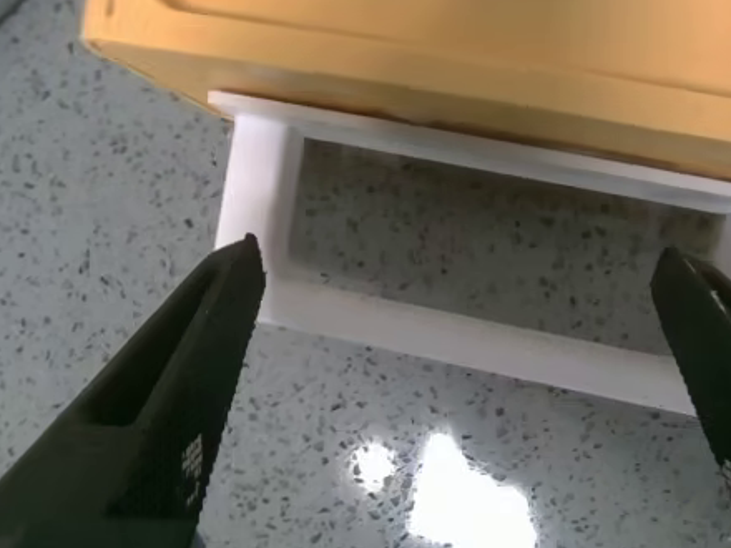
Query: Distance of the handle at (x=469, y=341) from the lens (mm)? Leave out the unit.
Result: 135
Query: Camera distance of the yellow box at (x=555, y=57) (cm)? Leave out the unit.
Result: 9.7
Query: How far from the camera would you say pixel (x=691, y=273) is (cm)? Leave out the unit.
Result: 9.9
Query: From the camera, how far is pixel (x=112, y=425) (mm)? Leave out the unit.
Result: 80
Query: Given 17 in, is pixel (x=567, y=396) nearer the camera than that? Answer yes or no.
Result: Yes
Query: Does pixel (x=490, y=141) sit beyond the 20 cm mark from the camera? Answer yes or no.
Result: No
